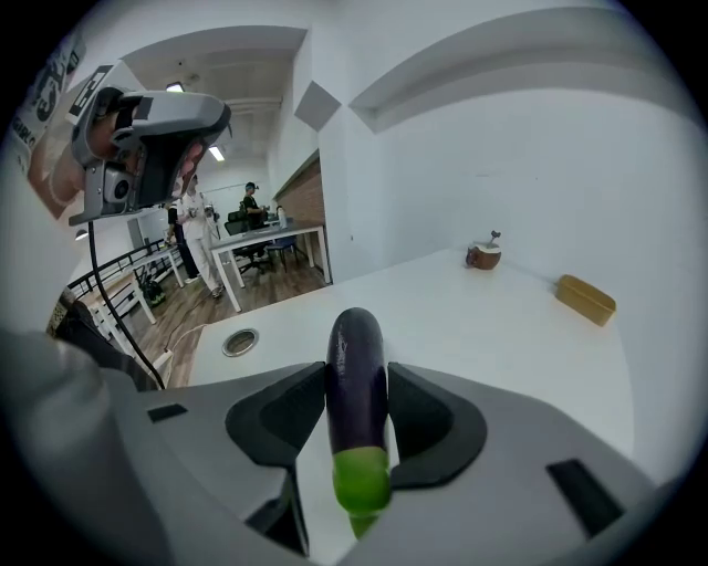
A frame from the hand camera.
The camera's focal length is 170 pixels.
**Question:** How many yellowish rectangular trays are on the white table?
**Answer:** One.

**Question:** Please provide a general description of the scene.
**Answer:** A gripper with dark pads holds a toy-like vegetable above a white table, on which a small brown container and a yellowish rectangular tray rest near the wall. Another gripper-like device with a cable is visible at the upper left. In the background, people are present in a bright room with desks and a wood-look floor.

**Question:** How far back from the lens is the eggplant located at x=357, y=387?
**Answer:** around 0.09 m

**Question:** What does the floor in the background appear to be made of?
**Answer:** Wood or wood-look planks.

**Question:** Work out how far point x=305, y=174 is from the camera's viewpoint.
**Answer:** around 2.12 m

